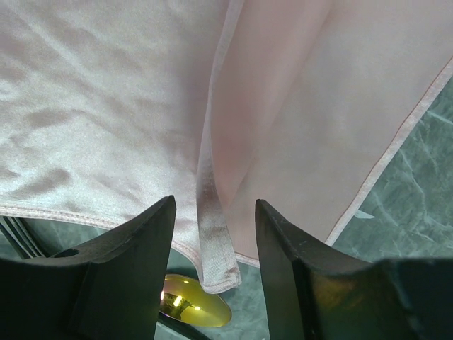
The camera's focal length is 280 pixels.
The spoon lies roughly 9.6 cm from the fingertips.
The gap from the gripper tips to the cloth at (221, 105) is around 5.9 cm.
